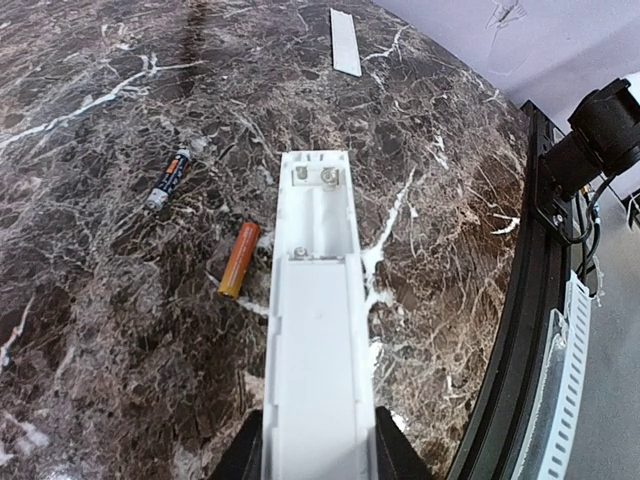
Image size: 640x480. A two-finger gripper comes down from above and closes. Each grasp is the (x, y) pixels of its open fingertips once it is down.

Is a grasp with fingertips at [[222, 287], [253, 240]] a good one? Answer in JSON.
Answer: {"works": false, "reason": "too_narrow"}

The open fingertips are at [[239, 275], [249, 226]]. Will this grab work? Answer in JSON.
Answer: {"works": false, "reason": "finger_hits_object"}

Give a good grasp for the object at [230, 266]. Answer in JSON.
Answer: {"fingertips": [[209, 252], [267, 273]]}

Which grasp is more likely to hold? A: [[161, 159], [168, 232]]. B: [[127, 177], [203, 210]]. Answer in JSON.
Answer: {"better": "B", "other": "slips"}

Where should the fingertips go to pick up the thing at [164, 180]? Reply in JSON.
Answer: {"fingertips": [[148, 173], [194, 192]]}

